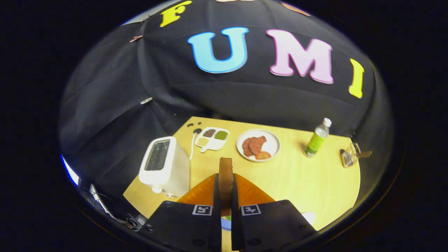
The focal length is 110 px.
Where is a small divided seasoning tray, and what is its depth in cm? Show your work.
Pixel: (212, 137)
Opposite edges: (195, 139), (226, 139)
Apparent size = 226 - 195 = 31 px
Real size: about 16.8 cm
Depth = focal length * real size / apparent size = 110 * 16.8 / 31 = 59.6 cm
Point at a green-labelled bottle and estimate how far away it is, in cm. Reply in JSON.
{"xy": [321, 131], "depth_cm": 33.3}
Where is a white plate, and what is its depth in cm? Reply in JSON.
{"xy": [271, 145], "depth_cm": 51.4}
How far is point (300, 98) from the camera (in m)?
0.490
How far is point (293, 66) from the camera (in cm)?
38.9
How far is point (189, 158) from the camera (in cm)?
50.4
